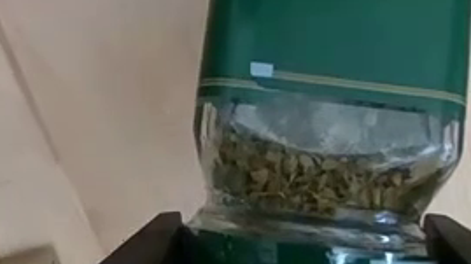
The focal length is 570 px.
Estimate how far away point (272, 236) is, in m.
0.083
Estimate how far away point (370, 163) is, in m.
0.086
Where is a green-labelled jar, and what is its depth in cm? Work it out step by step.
Position in the image: (333, 67)
Endpoints: (202, 61), (466, 80)
Span in pixels = sqrt((466 - 202)^2 + (80 - 61)^2) = 265 px
Physical span ≈ 4.1 cm
Depth = focal length * physical span / span in pixels = 570 * 4.1 / 265 = 8.8 cm
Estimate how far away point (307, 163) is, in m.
0.086
